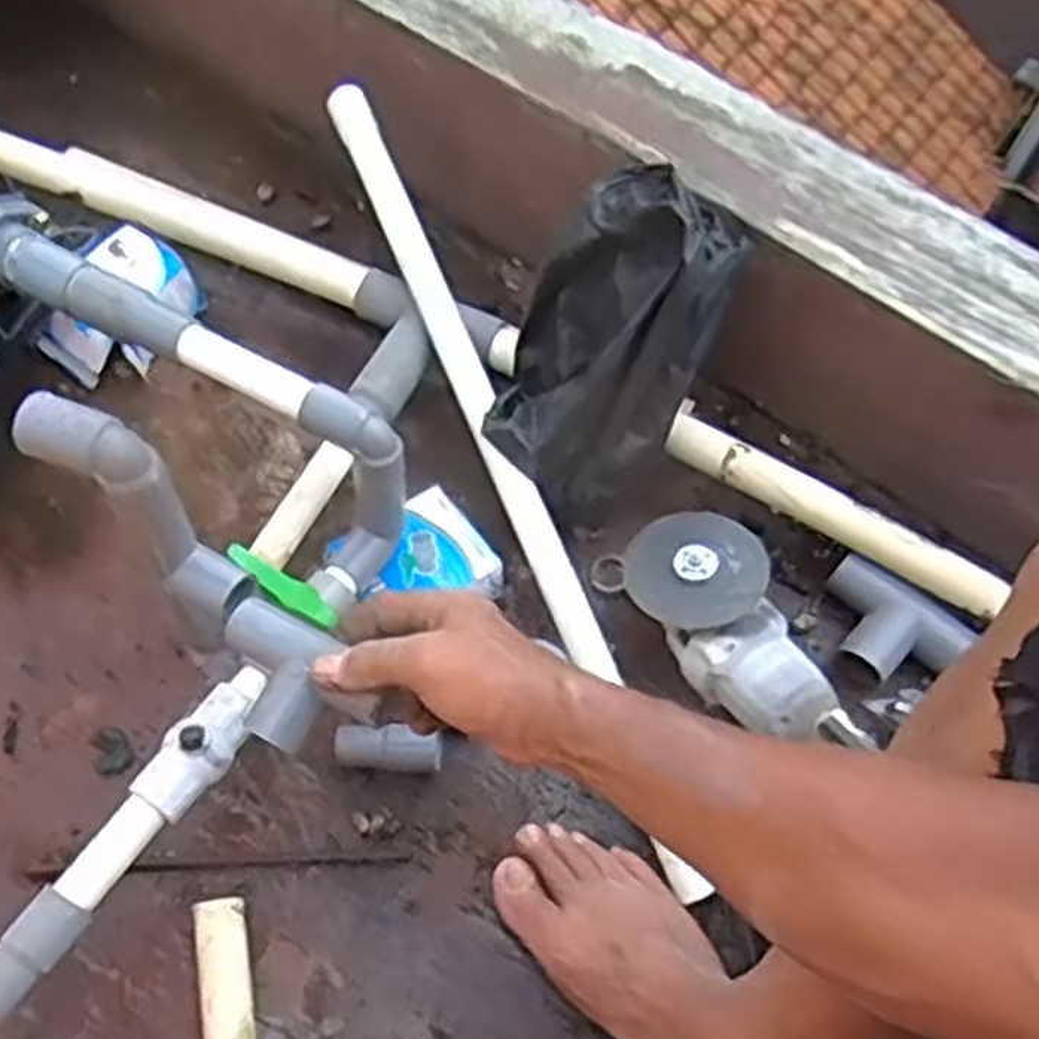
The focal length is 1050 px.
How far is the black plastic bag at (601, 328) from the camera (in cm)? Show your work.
Edges: (703, 199), (555, 522)
True size ≈ 25.2 cm
Size in pixels = √((703 - 555)² + (522 - 199)²) = 355 px
Depth = focal length · true size / size in pixels = 1050 · 25.2 / 355 = 74.5 cm
